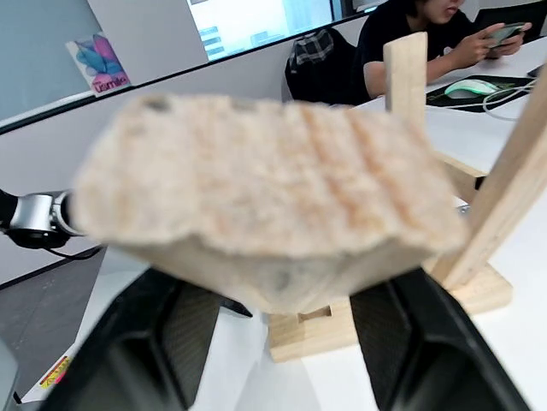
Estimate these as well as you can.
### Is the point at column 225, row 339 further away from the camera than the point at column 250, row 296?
yes

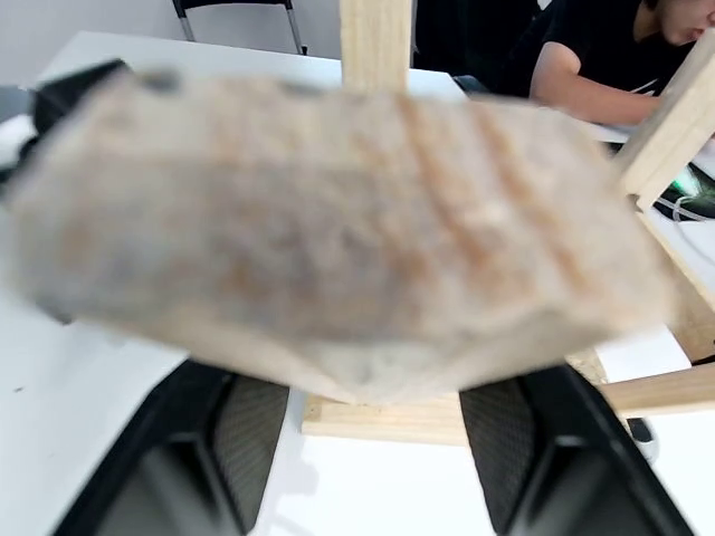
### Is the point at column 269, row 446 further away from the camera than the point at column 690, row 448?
no

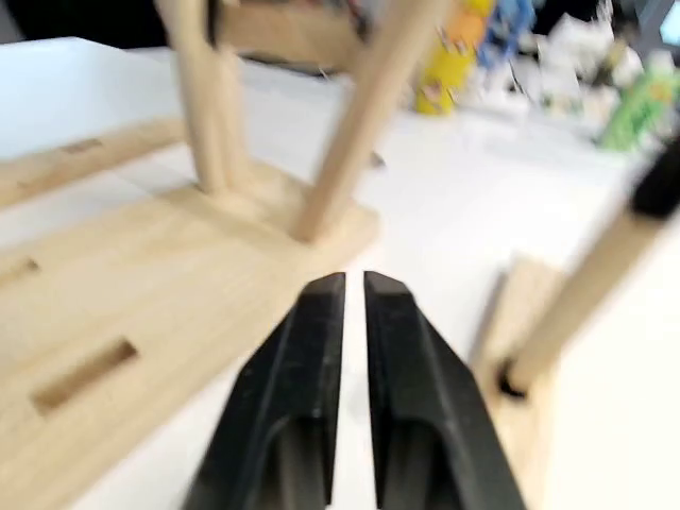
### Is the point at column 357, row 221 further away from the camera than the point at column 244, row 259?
yes

